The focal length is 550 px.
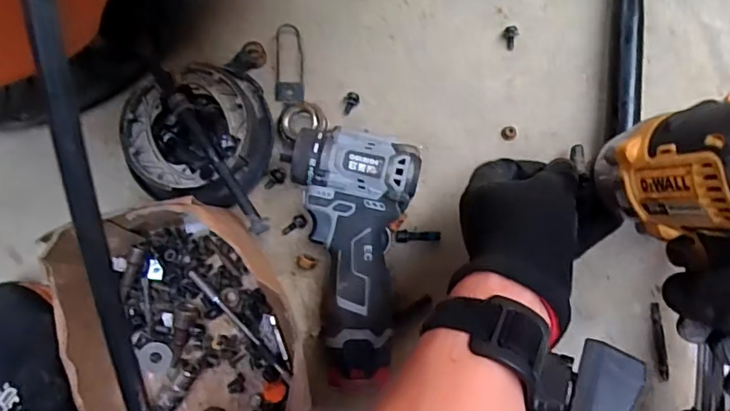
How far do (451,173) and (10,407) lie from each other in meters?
0.39

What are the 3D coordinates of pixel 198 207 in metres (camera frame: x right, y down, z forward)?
(-0.121, 0.001, 0.397)

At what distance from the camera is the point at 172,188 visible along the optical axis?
1.435 ft

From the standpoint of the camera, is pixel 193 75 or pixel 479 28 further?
pixel 479 28

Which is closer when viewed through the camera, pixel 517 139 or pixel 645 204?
pixel 645 204

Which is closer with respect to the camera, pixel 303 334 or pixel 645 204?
pixel 645 204

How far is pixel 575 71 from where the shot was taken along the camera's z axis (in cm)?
48.9

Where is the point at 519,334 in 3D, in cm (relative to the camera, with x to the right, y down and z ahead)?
(7.0, 5.8, 24.8)

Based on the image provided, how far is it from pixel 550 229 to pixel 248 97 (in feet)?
0.91

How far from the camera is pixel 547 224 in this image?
315mm

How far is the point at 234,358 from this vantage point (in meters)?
0.47

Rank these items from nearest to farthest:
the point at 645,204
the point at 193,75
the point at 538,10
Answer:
1. the point at 645,204
2. the point at 193,75
3. the point at 538,10

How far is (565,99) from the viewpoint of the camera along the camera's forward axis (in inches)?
19.20

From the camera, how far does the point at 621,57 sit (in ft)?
1.52

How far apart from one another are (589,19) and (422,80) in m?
0.16

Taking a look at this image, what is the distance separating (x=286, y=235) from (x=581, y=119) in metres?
0.28

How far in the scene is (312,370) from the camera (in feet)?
1.48

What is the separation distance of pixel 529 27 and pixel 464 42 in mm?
60

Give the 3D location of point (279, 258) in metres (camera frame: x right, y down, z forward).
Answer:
(-0.075, 0.047, 0.481)

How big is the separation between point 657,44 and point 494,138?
0.17 metres

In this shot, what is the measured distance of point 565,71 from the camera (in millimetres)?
490

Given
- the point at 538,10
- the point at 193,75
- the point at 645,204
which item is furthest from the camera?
the point at 538,10

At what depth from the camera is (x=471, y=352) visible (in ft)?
0.80
